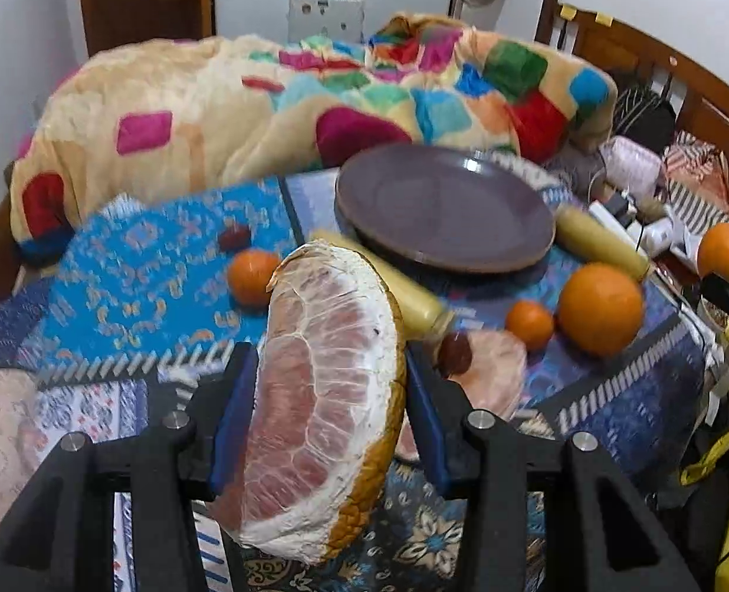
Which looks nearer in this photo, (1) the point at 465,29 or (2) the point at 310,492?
(2) the point at 310,492

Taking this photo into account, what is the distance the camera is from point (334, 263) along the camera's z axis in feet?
0.416

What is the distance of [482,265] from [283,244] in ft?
0.486

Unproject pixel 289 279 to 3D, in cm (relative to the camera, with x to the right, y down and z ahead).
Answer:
(-2.7, -0.6, 13.1)

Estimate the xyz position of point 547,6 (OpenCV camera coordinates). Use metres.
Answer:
(0.912, -1.297, 1.120)

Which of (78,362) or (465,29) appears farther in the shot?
(465,29)

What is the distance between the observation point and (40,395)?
156mm

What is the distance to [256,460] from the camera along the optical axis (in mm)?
91

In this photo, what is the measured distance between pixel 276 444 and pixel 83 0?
9.513 ft

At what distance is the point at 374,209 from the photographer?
29.0cm

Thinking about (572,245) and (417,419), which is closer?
(417,419)

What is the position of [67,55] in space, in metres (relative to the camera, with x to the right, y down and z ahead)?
(-1.944, -1.549, 1.368)

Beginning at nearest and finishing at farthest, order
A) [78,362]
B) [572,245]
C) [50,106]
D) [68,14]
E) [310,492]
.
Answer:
[310,492] < [78,362] < [572,245] < [50,106] < [68,14]

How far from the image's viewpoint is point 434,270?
26.2 centimetres

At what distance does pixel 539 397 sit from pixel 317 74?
2.564 ft

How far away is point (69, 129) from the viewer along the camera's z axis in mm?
407

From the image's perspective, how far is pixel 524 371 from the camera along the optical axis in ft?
0.620

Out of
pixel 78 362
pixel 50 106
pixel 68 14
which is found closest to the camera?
pixel 78 362

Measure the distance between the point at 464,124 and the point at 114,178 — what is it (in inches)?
23.25

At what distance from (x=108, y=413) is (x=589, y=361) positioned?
1.009 ft

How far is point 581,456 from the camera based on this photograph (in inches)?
2.56

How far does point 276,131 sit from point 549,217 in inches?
14.39

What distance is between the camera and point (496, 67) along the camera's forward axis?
0.668 m
